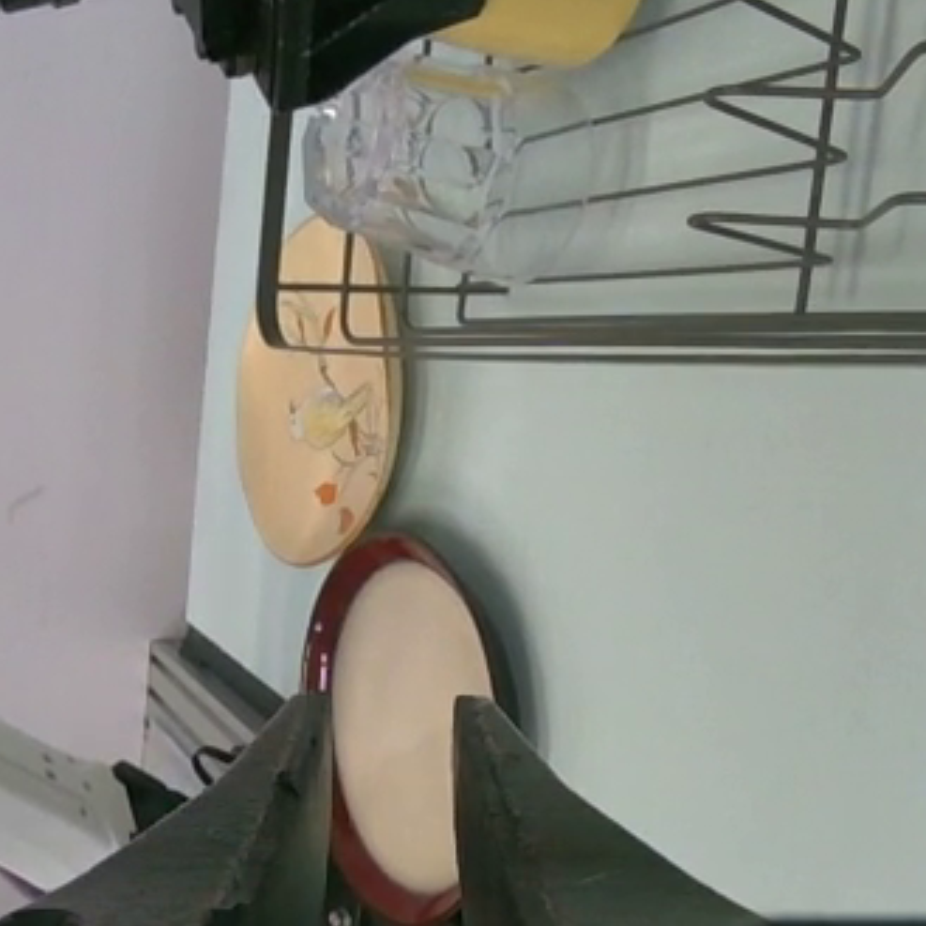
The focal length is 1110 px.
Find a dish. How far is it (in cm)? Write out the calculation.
Position in the image: (398, 640)
Endpoints: (382, 539), (447, 916)
Size in pixels = sqrt((447 - 382)**2 + (916 - 539)**2) = 383 px
Real size ~ 19.3 cm
Distance from the camera = focal length * real size / size in pixels = 1110 * 19.3 / 383 = 55.9 cm
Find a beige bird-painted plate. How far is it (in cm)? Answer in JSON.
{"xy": [316, 409], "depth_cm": 66.6}
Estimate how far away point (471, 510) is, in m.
0.539
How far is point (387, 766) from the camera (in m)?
0.599
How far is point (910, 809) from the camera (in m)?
0.336
